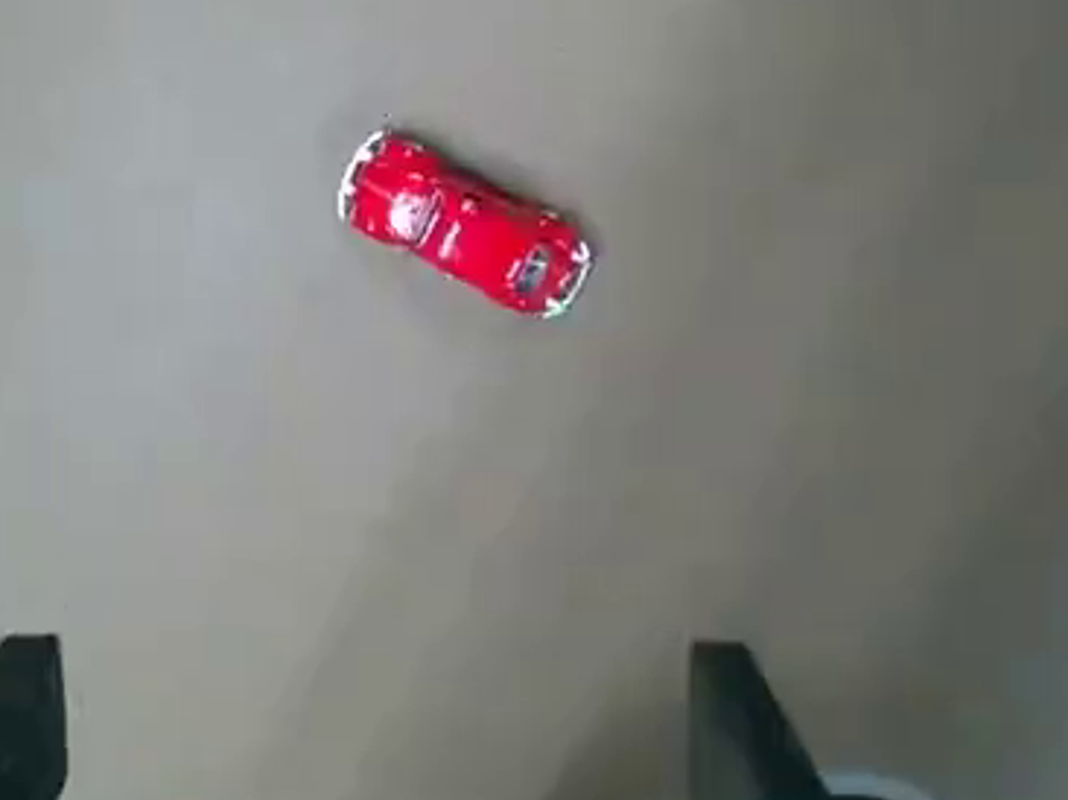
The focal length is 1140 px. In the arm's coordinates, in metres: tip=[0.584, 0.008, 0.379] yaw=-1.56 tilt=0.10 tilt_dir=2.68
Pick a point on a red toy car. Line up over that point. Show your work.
Red toy car: pixel (512, 249)
Where the gripper would land: (472, 243)
Gap right in the image: about 0.017 m
Gap up in the image: about -0.002 m
Image right, in the arm's axes = (cos(yaw), sin(yaw)) = (cos(-1.56), sin(-1.56)) = (0.011, -1.000)
Image up, in the arm's axes = (-sin(yaw), cos(yaw)) = (1.000, 0.011)
Move = gap right * image right + gap up * image up = 0.017 * (0.011, -1.000) + (-0.002) * (1.000, 0.011) = (-0.002, -0.017) m
New position = tip + move = (0.584, 0.008) + (-0.002, -0.017) = (0.582, -0.009) m
Distance to move = sqrt((-0.002)^2 + (-0.017)^2) = 0.017 m
Lined up already (within 0.02 m)? 0.017 < 0.02, so yes
